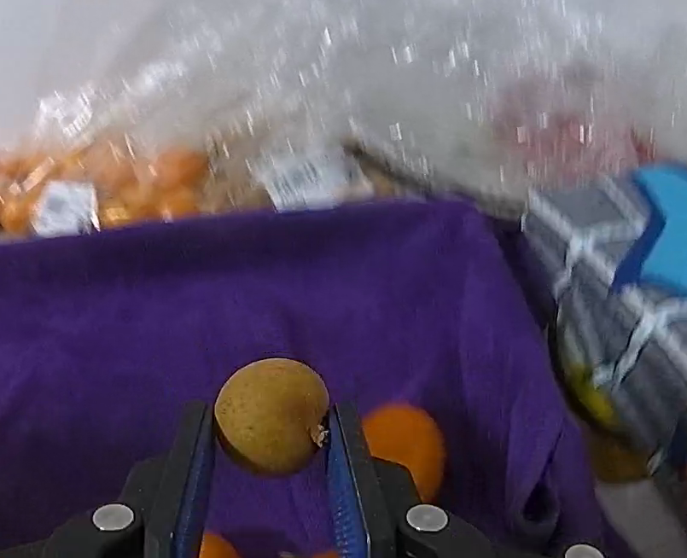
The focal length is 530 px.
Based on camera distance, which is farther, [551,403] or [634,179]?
[634,179]

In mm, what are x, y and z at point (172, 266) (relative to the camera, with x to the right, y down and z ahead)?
(-86, -6, 256)

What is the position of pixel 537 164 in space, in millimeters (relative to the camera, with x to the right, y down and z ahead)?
(108, -62, 272)

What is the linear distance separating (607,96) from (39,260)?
356mm

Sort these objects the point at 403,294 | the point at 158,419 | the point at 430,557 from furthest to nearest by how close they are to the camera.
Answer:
the point at 403,294
the point at 158,419
the point at 430,557

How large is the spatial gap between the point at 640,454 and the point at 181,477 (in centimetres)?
16.7

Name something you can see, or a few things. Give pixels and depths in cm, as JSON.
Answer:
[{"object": "brown-yellow pear", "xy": [273, 415], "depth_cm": 11.0}]

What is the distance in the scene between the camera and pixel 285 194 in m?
0.270

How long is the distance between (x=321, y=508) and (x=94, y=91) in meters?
0.329

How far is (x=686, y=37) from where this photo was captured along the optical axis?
1.019 feet

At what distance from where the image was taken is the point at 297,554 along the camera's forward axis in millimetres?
154

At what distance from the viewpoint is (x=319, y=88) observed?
30.6 centimetres

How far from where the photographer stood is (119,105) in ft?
1.095

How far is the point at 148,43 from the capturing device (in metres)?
0.325

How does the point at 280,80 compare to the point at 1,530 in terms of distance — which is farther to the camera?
the point at 280,80

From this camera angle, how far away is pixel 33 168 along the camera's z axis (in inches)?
13.08

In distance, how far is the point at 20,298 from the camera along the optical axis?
0.254 meters

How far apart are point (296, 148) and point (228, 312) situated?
0.103 m
